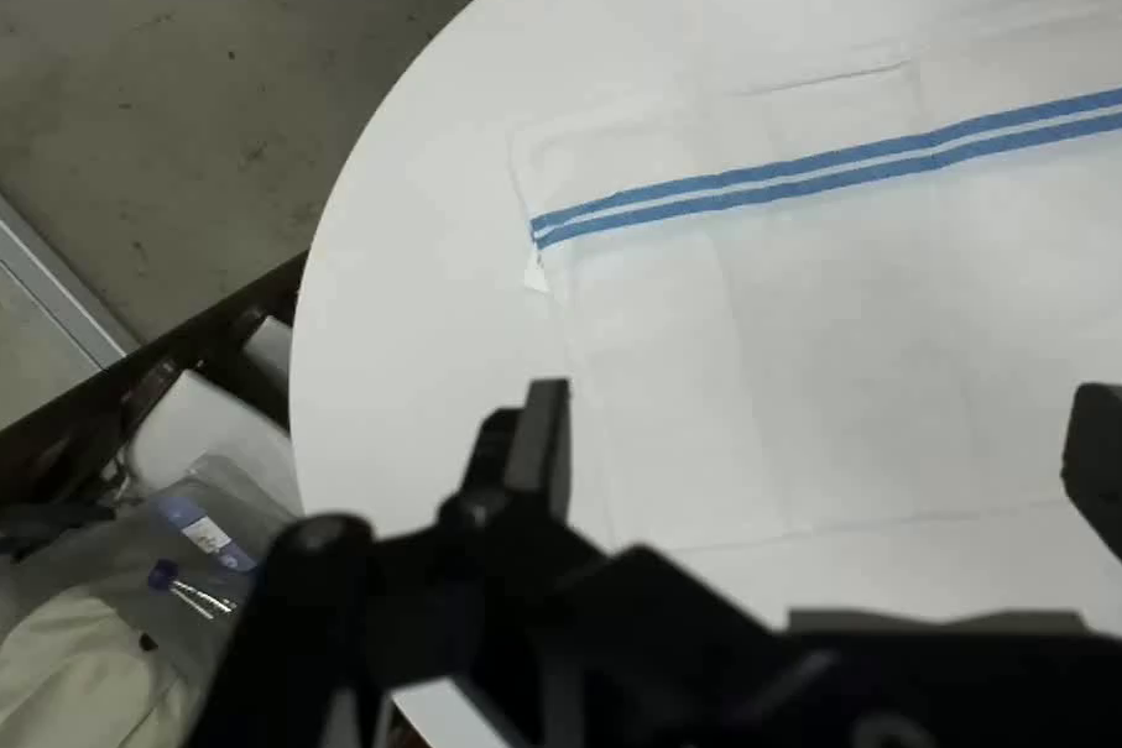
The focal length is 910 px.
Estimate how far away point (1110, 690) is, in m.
0.088
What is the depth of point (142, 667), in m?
0.910
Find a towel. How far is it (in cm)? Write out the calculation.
Position in the image: (866, 242)
Edges: (824, 56), (940, 516)
Apparent size = √((940 - 824)² + (516 - 56)²) = 474 px
True size ≈ 33.3 cm
Depth = focal length · true size / apparent size = 910 · 33.3 / 474 = 63.9 cm
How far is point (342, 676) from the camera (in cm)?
8.9
